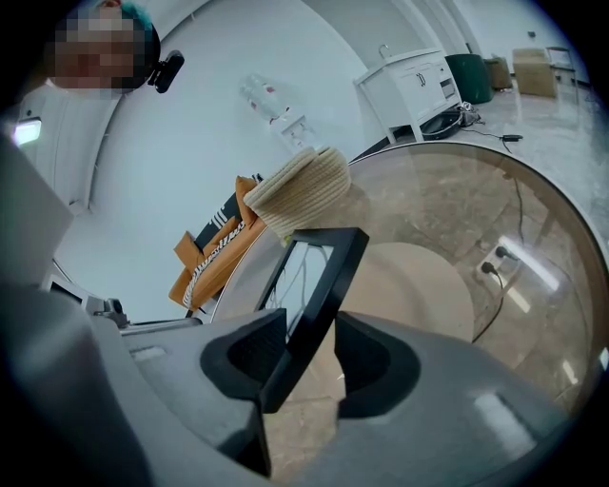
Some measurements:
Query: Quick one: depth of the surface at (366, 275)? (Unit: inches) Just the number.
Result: 16
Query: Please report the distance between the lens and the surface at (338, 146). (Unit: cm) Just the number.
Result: 138
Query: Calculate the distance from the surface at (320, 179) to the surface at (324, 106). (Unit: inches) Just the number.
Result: 62
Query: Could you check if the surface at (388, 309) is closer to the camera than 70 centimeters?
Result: Yes.
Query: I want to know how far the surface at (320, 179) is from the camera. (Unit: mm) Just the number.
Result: 217
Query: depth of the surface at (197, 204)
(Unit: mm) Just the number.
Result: 1443
